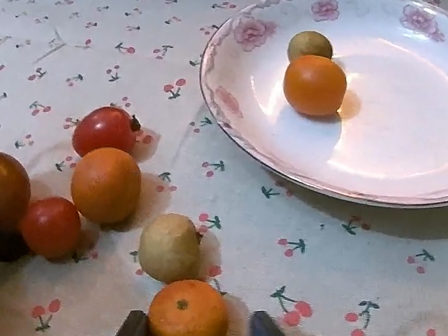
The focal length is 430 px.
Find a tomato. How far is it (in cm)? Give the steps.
Location: (106, 127)
Opposite edges: (73, 132), (140, 127)
Size in pixels = √((140 − 73)² + (132 − 127)²) = 67 px
Actual size ≈ 3.5 cm
Depth = focal length × actual size / size in pixels = 430 × 3.5 / 67 = 22.5 cm
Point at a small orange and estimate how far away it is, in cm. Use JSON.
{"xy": [187, 316], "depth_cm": 13.0}
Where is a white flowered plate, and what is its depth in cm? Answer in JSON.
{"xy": [436, 121], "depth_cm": 20.4}
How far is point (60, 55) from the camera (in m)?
0.294
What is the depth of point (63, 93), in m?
0.267
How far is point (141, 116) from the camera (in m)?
0.243
